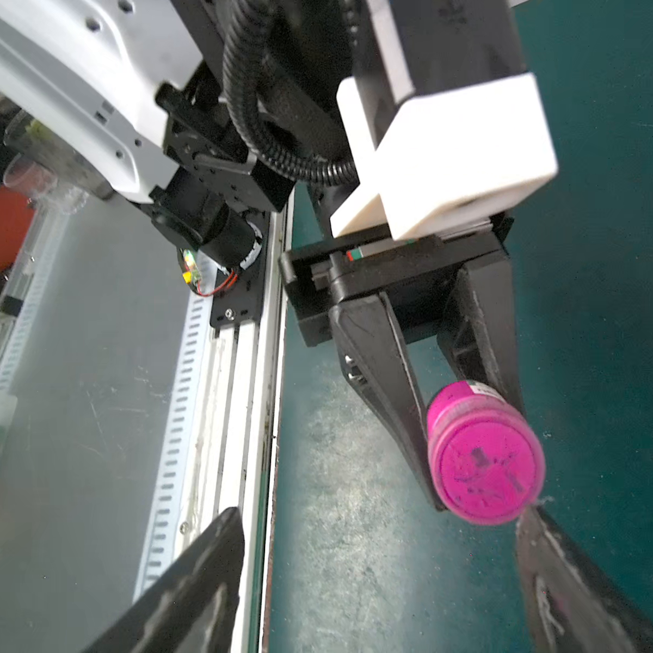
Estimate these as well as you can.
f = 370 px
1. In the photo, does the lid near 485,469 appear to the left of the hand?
no
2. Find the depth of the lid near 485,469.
about 0.108 m
